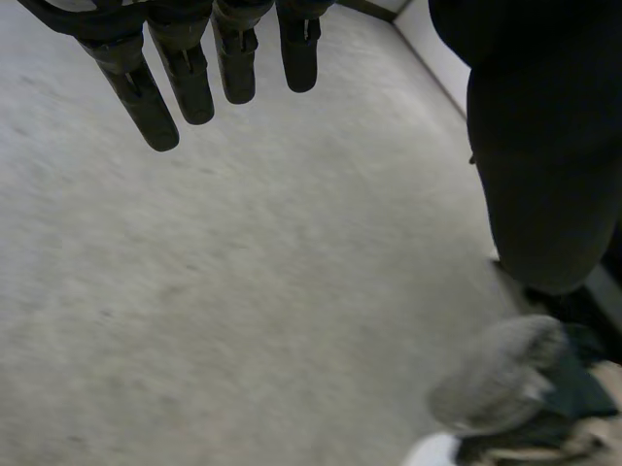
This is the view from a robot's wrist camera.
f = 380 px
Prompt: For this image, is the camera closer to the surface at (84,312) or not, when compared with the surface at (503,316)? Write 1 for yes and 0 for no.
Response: 1

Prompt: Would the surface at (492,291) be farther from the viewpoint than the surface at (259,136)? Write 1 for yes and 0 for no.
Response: 1

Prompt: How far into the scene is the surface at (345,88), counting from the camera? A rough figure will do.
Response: From where the picture was taken, the surface at (345,88) is about 65in away.

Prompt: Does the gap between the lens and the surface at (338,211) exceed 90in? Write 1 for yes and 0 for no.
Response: 0

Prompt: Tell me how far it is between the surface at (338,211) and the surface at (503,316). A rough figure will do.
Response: The segment joining the surface at (338,211) and the surface at (503,316) has a length of 32in.

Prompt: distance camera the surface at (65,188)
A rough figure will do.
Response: The depth of the surface at (65,188) is 27in.

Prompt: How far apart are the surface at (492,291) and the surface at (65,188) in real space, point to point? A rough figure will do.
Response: A straight line from the surface at (492,291) to the surface at (65,188) would be 57in long.

